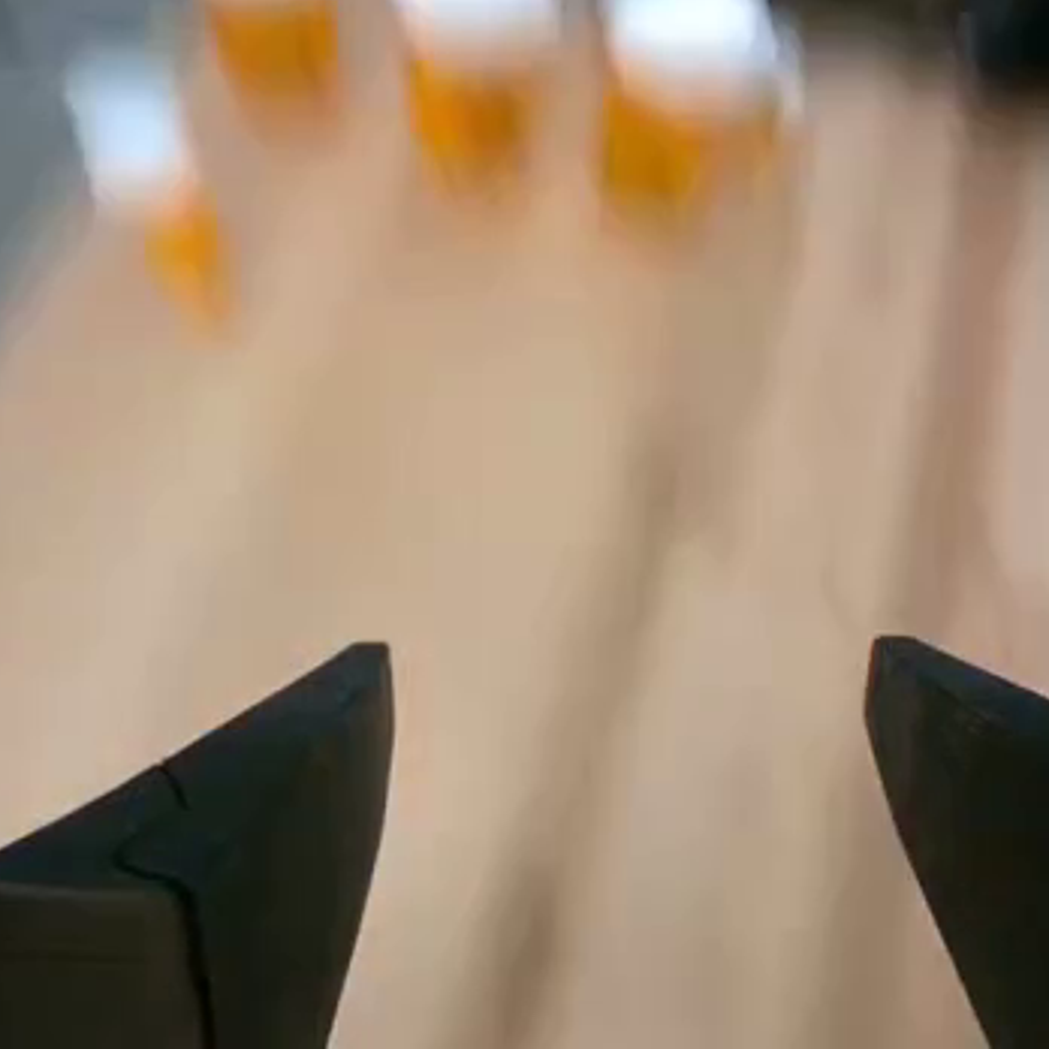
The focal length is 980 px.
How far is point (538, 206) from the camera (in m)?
0.32
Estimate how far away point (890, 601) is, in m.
0.43
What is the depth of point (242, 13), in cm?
28.9
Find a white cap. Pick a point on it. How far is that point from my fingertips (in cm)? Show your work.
Where the fingertips would meet: pixel (631, 687), depth ≈ 11.0 cm
White cap: pixel (125, 103), depth ≈ 24.5 cm
Ahead = object depth - fingertip depth = 24.5 - 11.0 = 13.5 cm
Right of the fingertips ≈ -11.5 cm
Down from the fingertips ≈ -12.3 cm
Total distance = √(ahead² + right² + down²) = √(13.5² + (-11.5)² + (-12.3)²) = 21.6 cm
